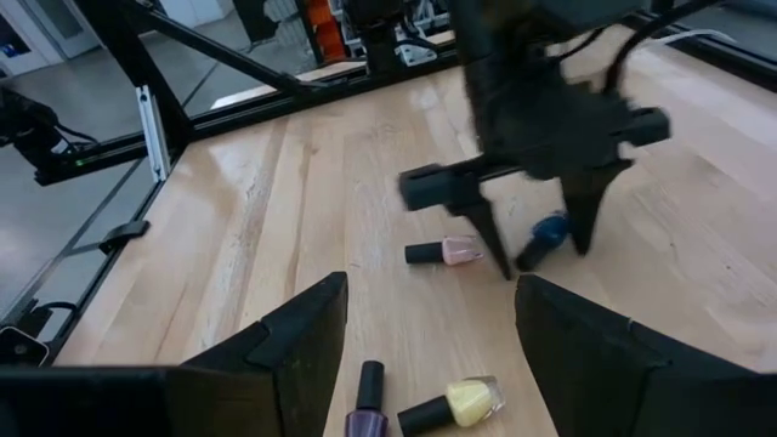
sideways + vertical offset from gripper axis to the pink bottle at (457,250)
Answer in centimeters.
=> Move 4.2 centimeters right and 7.7 centimeters down.
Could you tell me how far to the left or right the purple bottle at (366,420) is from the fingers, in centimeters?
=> It's 2.5 centimeters left.
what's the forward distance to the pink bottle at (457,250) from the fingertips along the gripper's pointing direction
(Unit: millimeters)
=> About 189 millimeters.
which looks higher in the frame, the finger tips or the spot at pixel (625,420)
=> The finger tips are higher in the frame.
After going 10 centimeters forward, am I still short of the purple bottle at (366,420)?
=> no
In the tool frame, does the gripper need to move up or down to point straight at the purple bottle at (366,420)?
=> Go down.
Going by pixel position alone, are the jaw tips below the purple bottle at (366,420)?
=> No.
